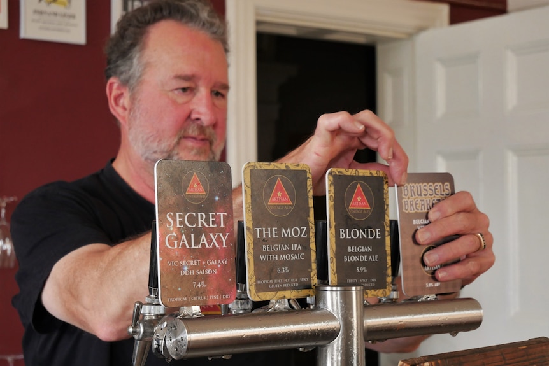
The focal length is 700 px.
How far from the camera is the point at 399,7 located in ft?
10.2

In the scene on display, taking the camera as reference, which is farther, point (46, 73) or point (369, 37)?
point (369, 37)

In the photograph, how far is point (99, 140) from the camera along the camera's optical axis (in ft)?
8.01

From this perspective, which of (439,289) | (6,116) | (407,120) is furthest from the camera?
(407,120)

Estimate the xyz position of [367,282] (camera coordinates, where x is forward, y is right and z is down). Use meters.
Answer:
(0.69, 0.09, 0.10)

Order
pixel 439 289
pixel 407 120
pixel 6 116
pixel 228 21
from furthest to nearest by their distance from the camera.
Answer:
pixel 407 120
pixel 228 21
pixel 6 116
pixel 439 289

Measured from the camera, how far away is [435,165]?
3.08m

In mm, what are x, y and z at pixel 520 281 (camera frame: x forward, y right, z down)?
(2730, 963, 384)

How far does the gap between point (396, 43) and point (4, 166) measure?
1.90 m

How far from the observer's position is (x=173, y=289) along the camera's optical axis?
59cm

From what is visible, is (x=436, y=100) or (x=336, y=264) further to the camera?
(x=436, y=100)

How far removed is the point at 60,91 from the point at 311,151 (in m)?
1.78

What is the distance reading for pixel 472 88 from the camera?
9.64 ft

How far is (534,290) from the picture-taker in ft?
8.77

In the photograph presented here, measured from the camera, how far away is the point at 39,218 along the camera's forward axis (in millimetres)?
1241

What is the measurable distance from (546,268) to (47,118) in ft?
6.24

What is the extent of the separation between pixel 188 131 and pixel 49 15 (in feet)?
3.77

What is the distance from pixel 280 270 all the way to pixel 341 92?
3.35 metres

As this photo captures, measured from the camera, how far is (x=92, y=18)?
2.45 meters

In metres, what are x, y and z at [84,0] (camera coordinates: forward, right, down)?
(2.41, -0.66, -0.63)

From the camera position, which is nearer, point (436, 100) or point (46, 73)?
point (46, 73)

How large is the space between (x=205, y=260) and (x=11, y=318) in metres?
1.85

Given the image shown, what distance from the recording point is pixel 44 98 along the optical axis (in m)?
2.34
